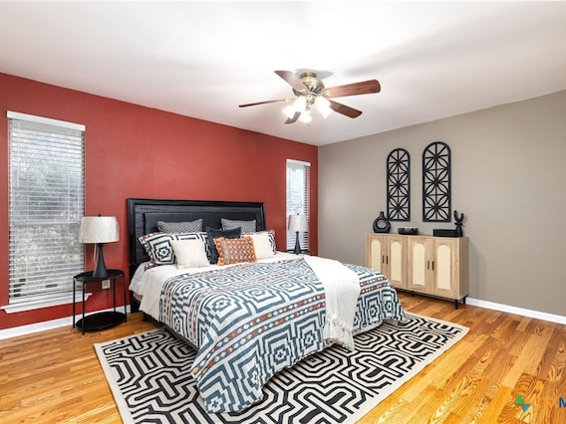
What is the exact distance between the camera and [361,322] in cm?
282

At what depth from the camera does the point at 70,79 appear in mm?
2966

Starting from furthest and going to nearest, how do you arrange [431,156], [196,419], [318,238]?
[318,238] → [431,156] → [196,419]

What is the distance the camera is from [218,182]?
4.48 m

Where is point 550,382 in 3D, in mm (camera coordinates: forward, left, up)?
(2171, -1944, -1242)

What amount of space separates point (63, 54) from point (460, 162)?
4668mm

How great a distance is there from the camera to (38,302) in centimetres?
301

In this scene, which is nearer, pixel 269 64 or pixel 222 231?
pixel 269 64

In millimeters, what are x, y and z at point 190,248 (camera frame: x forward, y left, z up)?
(3271, 1023, -403)

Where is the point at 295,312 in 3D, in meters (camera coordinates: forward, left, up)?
(2.27, -0.09, -0.77)

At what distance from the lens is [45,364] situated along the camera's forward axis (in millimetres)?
2377

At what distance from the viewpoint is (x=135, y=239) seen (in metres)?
3.58

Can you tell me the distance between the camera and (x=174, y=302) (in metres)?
2.50

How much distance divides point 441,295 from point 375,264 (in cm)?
102

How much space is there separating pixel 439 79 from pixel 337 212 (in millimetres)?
3023

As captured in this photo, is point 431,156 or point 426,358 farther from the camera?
point 431,156

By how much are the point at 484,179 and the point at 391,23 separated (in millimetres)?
2751

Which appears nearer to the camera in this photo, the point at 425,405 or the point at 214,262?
the point at 425,405

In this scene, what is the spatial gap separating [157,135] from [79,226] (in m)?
1.45

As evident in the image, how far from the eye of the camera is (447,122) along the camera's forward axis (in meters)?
4.21

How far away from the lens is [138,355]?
2517 mm

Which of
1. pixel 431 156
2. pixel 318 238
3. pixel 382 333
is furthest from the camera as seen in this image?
pixel 318 238

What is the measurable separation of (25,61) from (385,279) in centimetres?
399
